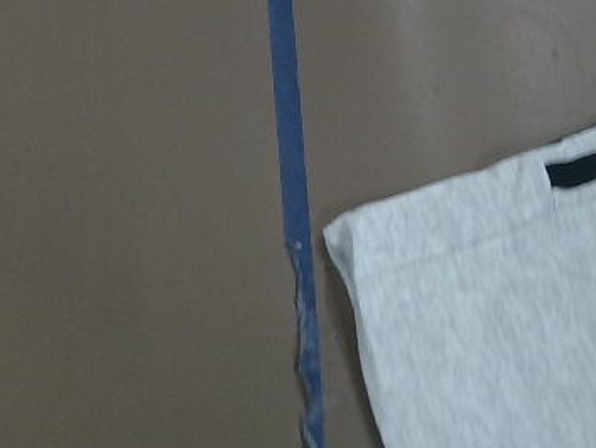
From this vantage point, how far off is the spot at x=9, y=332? ~27.3 cm
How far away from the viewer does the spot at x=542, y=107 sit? ~33.0 cm
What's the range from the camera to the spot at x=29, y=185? ~28.6 cm
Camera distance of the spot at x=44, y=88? ~29.5 cm
